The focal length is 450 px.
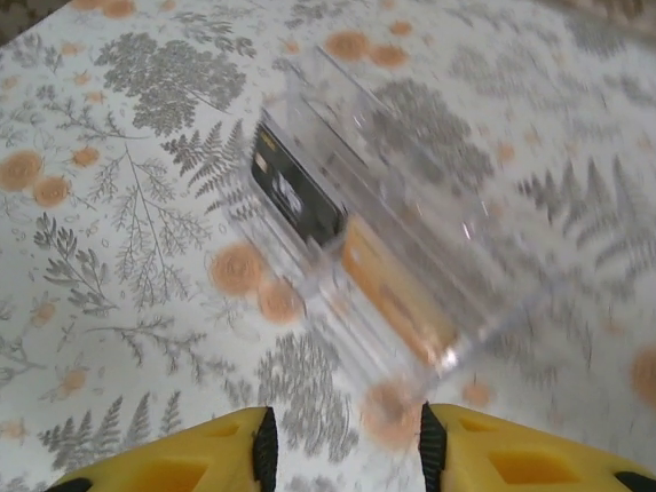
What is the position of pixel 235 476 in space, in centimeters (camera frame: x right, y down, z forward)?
(-1.3, 3.3, 6.4)

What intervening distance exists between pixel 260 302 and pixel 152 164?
0.157m

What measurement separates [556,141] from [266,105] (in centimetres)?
24.5

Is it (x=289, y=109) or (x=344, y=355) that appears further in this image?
(x=289, y=109)

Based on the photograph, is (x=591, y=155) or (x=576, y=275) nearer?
(x=576, y=275)

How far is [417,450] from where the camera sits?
264mm

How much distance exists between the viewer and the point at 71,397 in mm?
294

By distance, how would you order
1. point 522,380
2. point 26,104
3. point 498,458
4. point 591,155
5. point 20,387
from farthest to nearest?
1. point 26,104
2. point 591,155
3. point 20,387
4. point 522,380
5. point 498,458

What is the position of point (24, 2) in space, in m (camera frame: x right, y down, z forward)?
(-0.326, -0.261, 0.495)

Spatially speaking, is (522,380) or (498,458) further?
(522,380)

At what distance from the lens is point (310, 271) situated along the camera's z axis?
1.052ft

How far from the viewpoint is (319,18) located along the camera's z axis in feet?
1.435

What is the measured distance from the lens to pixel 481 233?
324 millimetres

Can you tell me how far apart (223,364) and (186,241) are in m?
0.099

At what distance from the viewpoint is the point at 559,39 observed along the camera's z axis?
1.327ft

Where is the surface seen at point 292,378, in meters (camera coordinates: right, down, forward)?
(-0.023, 0.086, 0.289)

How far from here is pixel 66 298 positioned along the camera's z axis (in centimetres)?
32.6

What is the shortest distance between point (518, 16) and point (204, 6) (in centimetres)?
30.9

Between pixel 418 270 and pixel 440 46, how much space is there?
0.809ft

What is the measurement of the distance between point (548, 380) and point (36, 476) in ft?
1.062

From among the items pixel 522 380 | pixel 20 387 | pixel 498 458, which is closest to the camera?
pixel 498 458

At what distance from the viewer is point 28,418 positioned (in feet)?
0.951

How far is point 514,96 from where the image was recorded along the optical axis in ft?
1.243
